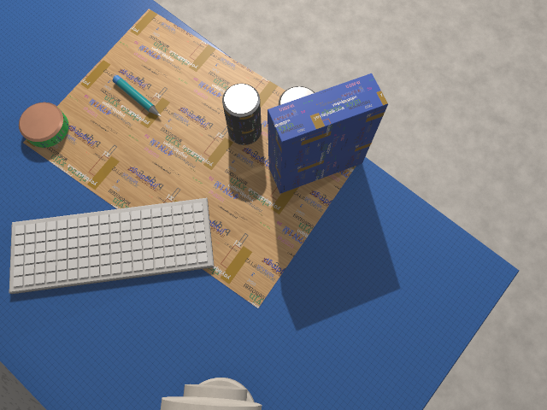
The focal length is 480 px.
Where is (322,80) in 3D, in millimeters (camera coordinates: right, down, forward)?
(194, -490, 1901)

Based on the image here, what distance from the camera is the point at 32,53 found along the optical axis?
1012mm

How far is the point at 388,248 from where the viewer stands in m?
0.88

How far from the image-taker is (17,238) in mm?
867

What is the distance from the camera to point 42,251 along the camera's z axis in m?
0.86

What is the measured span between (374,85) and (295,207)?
10.90 inches

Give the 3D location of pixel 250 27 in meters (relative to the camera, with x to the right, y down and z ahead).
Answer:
(-0.093, -0.729, 1.981)

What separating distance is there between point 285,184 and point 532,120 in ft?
4.59

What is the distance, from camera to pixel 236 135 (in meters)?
0.90

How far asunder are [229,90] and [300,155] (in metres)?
0.18

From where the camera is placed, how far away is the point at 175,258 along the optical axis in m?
0.86

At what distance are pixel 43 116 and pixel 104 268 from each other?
325 millimetres

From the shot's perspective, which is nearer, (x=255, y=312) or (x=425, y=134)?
(x=255, y=312)

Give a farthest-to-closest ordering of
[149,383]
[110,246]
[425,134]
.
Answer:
[425,134] → [110,246] → [149,383]

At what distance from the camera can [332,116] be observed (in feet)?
2.34

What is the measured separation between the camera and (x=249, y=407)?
0.42 meters

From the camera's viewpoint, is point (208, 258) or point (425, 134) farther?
point (425, 134)

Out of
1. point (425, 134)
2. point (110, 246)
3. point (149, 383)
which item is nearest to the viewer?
point (149, 383)

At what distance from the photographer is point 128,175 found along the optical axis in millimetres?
923

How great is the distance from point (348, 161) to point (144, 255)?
0.41 m

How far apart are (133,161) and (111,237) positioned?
15.7 cm

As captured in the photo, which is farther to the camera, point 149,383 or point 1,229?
point 1,229

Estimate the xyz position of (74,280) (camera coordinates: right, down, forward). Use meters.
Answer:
(-0.348, 0.133, 0.846)
